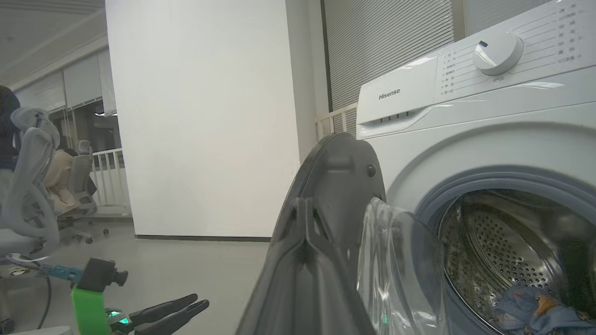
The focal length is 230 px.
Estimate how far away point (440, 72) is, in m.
0.362
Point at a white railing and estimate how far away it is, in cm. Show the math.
Position in the image: (108, 173)
Edges: (104, 150), (113, 213)
Size in the image = √((113 − 104)² + (213 − 150)²) = 64 px
True size ≈ 71.5 cm
Depth = focal length × true size / size in the image = 230 × 71.5 / 64 = 257.0 cm
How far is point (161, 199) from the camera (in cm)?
187.2
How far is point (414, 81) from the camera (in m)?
0.402
